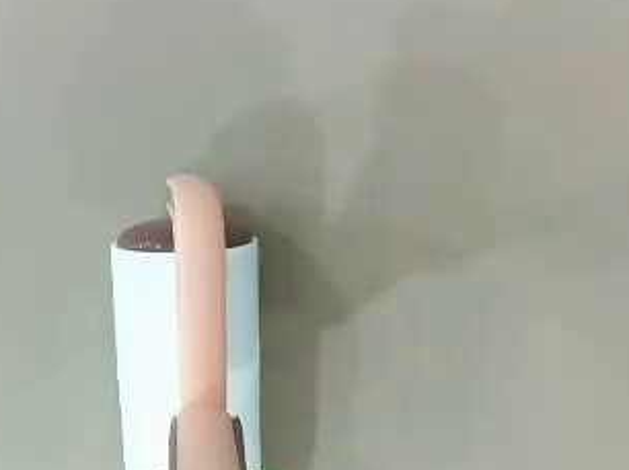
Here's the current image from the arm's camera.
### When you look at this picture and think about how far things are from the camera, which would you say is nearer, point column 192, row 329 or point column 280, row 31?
point column 192, row 329

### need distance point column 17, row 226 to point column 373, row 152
5.3 inches

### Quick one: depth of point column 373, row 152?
9.0 inches

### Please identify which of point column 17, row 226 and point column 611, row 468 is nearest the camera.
point column 611, row 468

